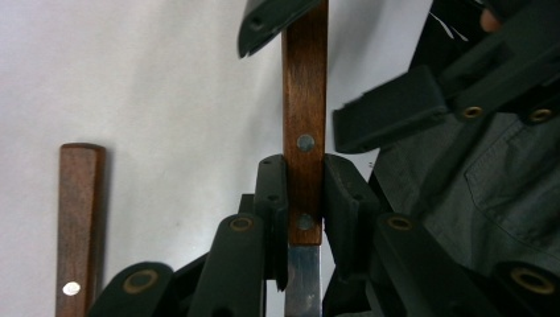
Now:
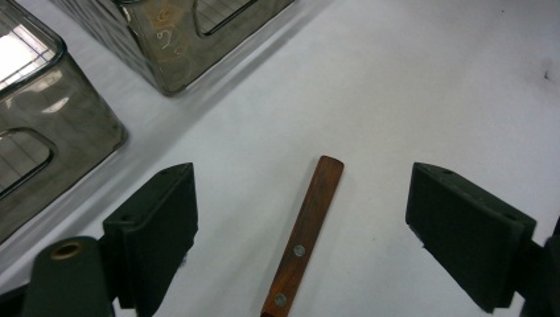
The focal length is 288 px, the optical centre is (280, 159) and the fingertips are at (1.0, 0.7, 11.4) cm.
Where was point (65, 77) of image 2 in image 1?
out of view
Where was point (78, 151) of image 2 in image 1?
out of view
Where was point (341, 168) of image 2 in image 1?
[100, 153]
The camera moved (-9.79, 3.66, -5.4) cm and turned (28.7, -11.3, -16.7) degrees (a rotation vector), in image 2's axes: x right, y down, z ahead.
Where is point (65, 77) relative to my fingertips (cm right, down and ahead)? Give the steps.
In image 1: out of view, so can't triangulate
Depth ≈ 12.1 cm
Right of the camera = (x - centre x) · depth / focal length = (65 - 280) · 12.1 / 288 = -9.0 cm
Down from the camera = (y - centre y) · depth / focal length = (77 - 159) · 12.1 / 288 = -3.4 cm
Offset = (right, down, depth) - fingertips = (-9.0, -3.4, 12.1) - (1.0, 0.7, 11.4) = (-10.0, -4.1, 0.7) cm
Would the fingertips close on that exact spot? no
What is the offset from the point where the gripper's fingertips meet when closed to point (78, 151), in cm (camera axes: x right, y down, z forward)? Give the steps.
In image 1: out of view, so can't triangulate
Depth ≈ 15.3 cm
Right of the camera = (x - centre x) · depth / focal length = (78 - 280) · 15.3 / 288 = -10.7 cm
Down from the camera = (y - centre y) · depth / focal length = (151 - 159) · 15.3 / 288 = -0.4 cm
Offset = (right, down, depth) - fingertips = (-10.7, -0.4, 15.3) - (1.0, 0.7, 11.4) = (-11.7, -1.1, 3.9) cm
Would the fingertips close on that exact spot? no
